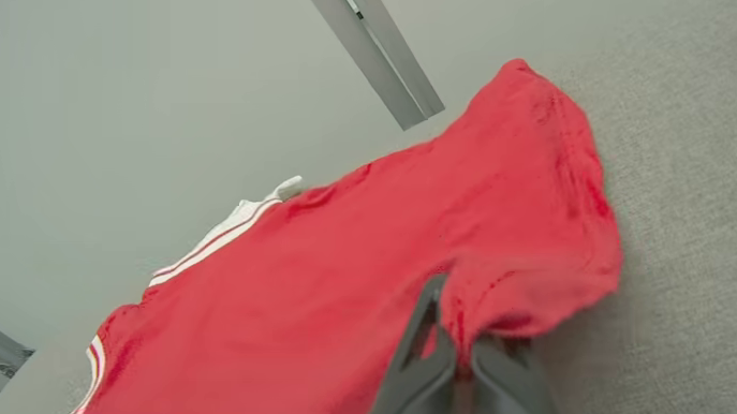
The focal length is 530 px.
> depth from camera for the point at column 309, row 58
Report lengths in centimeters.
In camera coordinates, the point at column 309, row 58 has a depth of 76 centimeters.
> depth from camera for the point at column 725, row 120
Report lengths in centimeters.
In camera coordinates, the point at column 725, row 120 has a depth of 23 centimeters.
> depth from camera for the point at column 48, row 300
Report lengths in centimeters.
In camera coordinates, the point at column 48, row 300 has a depth of 111 centimeters.
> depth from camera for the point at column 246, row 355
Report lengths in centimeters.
In camera coordinates, the point at column 246, row 355 has a depth of 32 centimeters.
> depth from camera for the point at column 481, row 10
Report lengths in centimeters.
In camera coordinates, the point at column 481, row 10 has a depth of 68 centimeters.
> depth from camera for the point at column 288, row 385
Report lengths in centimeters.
In camera coordinates, the point at column 288, row 385 has a depth of 27 centimeters.
